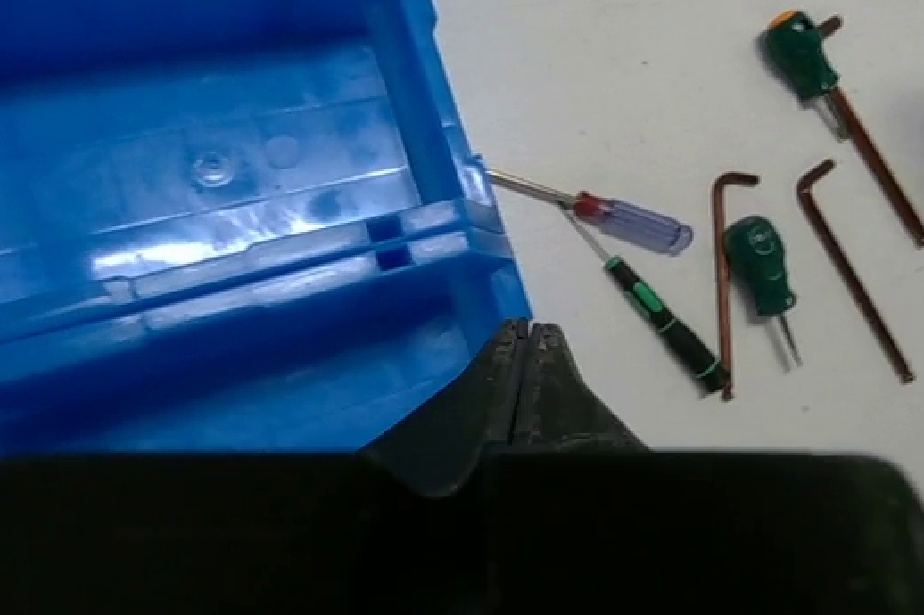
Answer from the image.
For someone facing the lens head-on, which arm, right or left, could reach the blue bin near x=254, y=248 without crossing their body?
Right
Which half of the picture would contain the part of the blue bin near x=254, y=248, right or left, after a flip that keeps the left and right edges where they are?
Left
